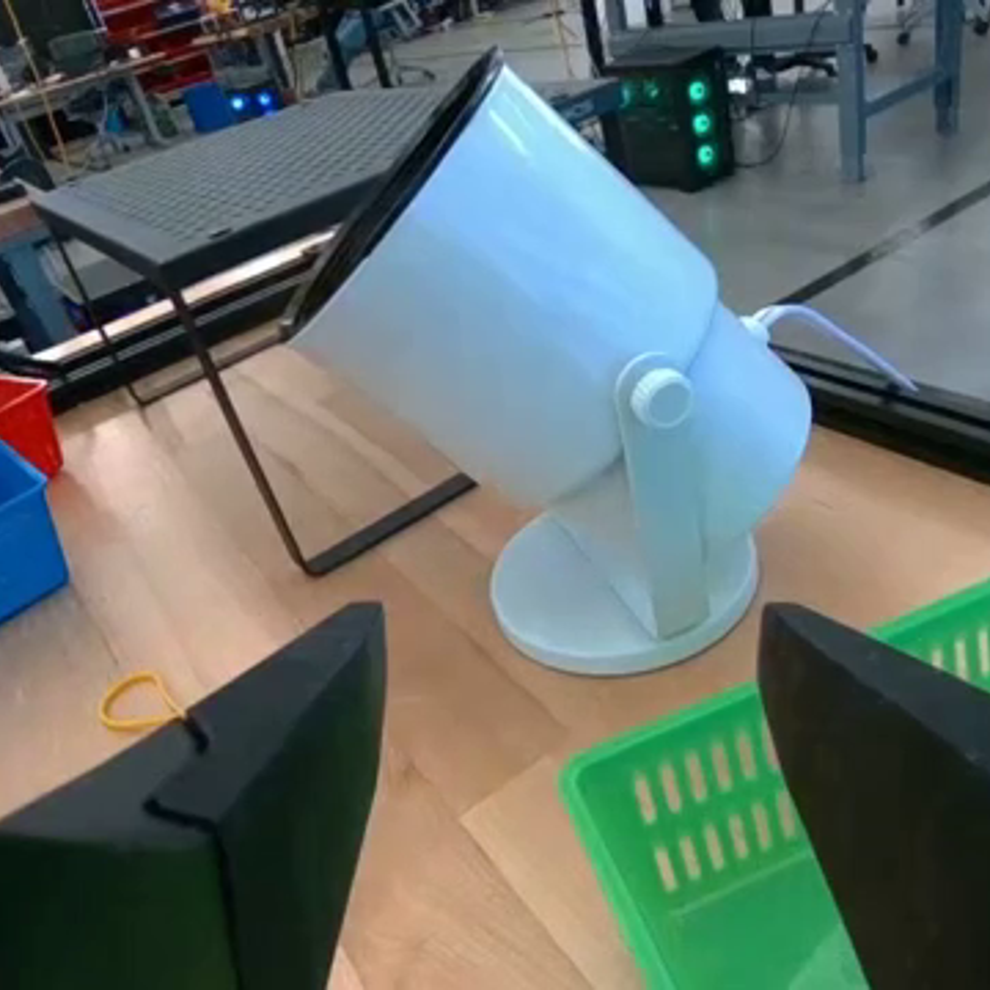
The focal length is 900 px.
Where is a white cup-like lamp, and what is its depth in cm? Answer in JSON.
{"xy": [507, 301], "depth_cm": 23.5}
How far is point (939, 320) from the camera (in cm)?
206.1
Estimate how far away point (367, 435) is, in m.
0.518
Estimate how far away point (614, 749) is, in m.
0.213
